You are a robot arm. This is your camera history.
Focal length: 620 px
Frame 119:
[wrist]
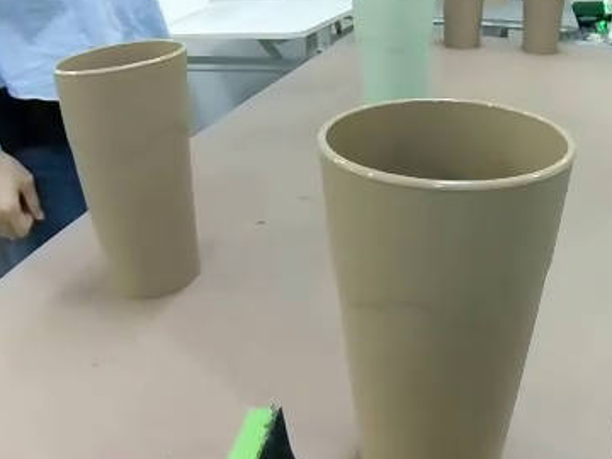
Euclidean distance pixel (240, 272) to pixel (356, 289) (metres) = 0.239
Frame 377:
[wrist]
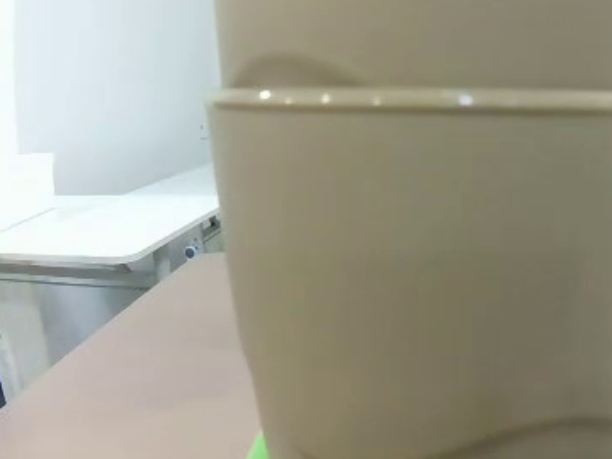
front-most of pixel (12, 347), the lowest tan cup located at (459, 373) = lowest tan cup located at (459, 373)
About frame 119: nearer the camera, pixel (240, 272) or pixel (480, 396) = pixel (480, 396)
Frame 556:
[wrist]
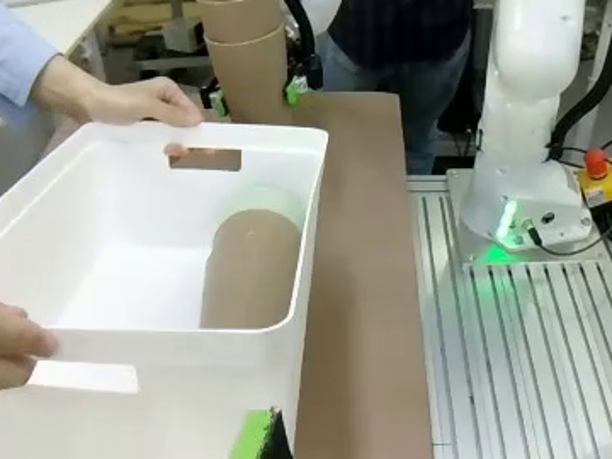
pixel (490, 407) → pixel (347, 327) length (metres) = 0.232
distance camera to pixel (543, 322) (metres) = 0.844
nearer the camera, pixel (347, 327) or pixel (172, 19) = pixel (347, 327)
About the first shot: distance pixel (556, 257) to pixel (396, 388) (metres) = 0.256
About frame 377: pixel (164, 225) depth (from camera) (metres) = 1.318
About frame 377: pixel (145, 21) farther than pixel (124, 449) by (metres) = 2.148
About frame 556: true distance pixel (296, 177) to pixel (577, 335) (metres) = 0.509
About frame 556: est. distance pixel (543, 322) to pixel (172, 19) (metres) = 1.753
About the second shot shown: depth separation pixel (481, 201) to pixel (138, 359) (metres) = 0.586
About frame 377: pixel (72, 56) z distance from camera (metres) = 2.082
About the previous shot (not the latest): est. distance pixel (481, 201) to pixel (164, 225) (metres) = 1.296
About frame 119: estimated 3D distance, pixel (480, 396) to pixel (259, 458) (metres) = 0.128
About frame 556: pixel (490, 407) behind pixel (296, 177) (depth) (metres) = 0.181
